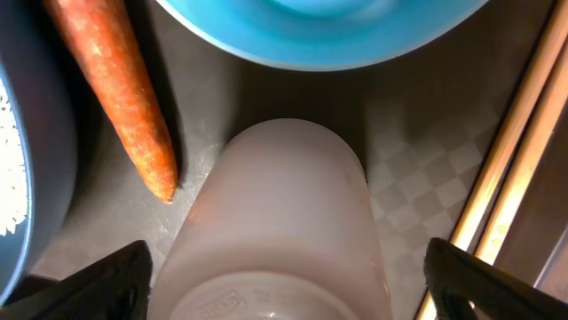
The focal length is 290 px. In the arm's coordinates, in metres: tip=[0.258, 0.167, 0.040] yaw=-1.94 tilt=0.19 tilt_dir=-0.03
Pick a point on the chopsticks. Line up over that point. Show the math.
Chopsticks: pixel (514, 169)
Spot straight below the gripper: (288, 204)
Error right in the picture ≈ 0.101 m
Error up in the picture ≈ 0.021 m
Picture right, in the arm's axes = (cos(yaw), sin(yaw)) = (cos(-1.94), sin(-1.94)) = (-0.361, -0.933)
Picture up, in the arm's axes = (-sin(yaw), cos(yaw)) = (0.933, -0.361)
Move = error right * picture right + error up * picture up = 0.101 * (-0.361, -0.933) + 0.021 * (0.933, -0.361) = (-0.017, -0.102) m
Target = tip + move = (0.258, 0.167) + (-0.017, -0.102) = (0.241, 0.065) m
Distance to move = sqrt((-0.017)^2 + (-0.102)^2) = 0.103 m
Already lined up (within 0.02 m)? 0.103 >= 0.02, so no
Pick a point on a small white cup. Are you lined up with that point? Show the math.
Small white cup: pixel (283, 213)
Spot straight below the gripper: (288, 204)
Error right in the picture ≈ 0.002 m
Error up in the picture ≈ 0.026 m (measured parallel to the ground, though from here the point appears below the landing spot)
Picture right, in the arm's axes = (cos(yaw), sin(yaw)) = (cos(-1.94), sin(-1.94)) = (-0.361, -0.933)
Picture up, in the arm's axes = (-sin(yaw), cos(yaw)) = (0.933, -0.361)
Move = error right * picture right + error up * picture up = 0.002 * (-0.361, -0.933) + 0.026 * (0.933, -0.361) = (0.024, -0.011) m
Target = tip + move = (0.258, 0.167) + (0.024, -0.011) = (0.282, 0.156) m
Distance to move = sqrt(0.024^2 + (-0.011)^2) = 0.026 m
Lined up (within 0.02 m)? 0.026 >= 0.02, so no
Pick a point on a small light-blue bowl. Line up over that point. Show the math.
Small light-blue bowl: pixel (320, 26)
Spot straight below the gripper: (288, 204)
Error right in the picture ≈ 0.013 m
Error up in the picture ≈ 0.080 m
Picture right, in the arm's axes = (cos(yaw), sin(yaw)) = (cos(-1.94), sin(-1.94)) = (-0.361, -0.933)
Picture up, in the arm's axes = (-sin(yaw), cos(yaw)) = (0.933, -0.361)
Move = error right * picture right + error up * picture up = 0.013 * (-0.361, -0.933) + 0.080 * (0.933, -0.361) = (0.070, -0.041) m
Target = tip + move = (0.258, 0.167) + (0.070, -0.041) = (0.328, 0.126) m
Distance to move = sqrt(0.070^2 + (-0.041)^2) = 0.081 m
Already lined up (within 0.02 m)? 0.081 >= 0.02, so no
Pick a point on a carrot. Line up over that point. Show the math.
Carrot: pixel (116, 89)
Spot straight below the gripper: (288, 204)
Error right in the picture ≈ -0.067 m
Error up in the picture ≈ 0.056 m
Picture right, in the arm's axes = (cos(yaw), sin(yaw)) = (cos(-1.94), sin(-1.94)) = (-0.361, -0.933)
Picture up, in the arm's axes = (-sin(yaw), cos(yaw)) = (0.933, -0.361)
Move = error right * picture right + error up * picture up = -0.067 * (-0.361, -0.933) + 0.056 * (0.933, -0.361) = (0.076, 0.042) m
Target = tip + move = (0.258, 0.167) + (0.076, 0.042) = (0.334, 0.209) m
Distance to move = sqrt(0.076^2 + 0.042^2) = 0.087 m
Already lined up (within 0.02 m)? 0.087 >= 0.02, so no
